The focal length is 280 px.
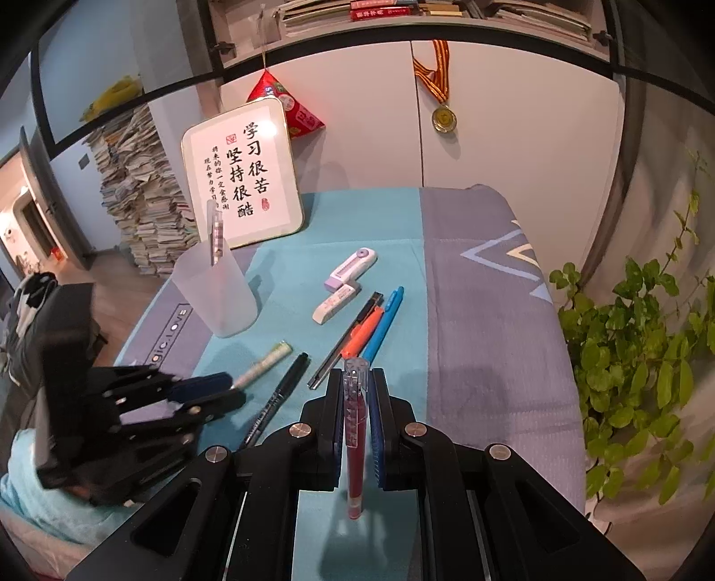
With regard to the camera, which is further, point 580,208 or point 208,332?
point 580,208

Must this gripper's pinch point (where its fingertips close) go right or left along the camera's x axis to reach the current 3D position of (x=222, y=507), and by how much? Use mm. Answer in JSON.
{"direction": "left", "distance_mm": 35}

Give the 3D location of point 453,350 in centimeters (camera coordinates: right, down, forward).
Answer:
(9.3, 4.2, 24.8)

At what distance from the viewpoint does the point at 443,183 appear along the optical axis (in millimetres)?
624

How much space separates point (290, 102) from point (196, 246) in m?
0.44

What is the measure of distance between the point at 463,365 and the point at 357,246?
0.22m

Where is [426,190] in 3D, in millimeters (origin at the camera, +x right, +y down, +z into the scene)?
(132, -215, 471)

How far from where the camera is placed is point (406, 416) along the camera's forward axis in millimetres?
89

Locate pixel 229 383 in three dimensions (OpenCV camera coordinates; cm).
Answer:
(-10.6, 6.6, 20.8)

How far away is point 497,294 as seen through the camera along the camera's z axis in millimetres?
284

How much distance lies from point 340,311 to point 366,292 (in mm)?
39

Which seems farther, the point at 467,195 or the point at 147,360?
the point at 467,195

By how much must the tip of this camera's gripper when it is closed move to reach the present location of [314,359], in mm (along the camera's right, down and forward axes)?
(-41, 17, 136)

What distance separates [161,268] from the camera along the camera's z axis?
1321mm

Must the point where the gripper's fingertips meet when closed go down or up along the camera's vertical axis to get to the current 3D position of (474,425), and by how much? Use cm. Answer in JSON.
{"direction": "down", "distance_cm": 6.1}

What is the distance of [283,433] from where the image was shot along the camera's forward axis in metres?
0.08

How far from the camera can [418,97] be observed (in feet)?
1.57

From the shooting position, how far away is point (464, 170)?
58.1cm

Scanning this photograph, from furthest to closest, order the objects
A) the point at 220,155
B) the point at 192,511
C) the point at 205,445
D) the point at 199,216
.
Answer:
the point at 199,216
the point at 220,155
the point at 205,445
the point at 192,511

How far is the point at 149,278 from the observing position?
1.42 meters

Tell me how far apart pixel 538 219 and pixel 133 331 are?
93.5cm

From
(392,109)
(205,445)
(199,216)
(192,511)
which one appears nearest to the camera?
(192,511)

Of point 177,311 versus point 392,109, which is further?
point 392,109

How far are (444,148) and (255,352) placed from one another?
0.60 metres

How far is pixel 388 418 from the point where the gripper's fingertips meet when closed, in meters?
0.04

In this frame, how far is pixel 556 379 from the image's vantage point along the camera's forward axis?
0.663ft

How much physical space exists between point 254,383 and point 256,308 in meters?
0.10
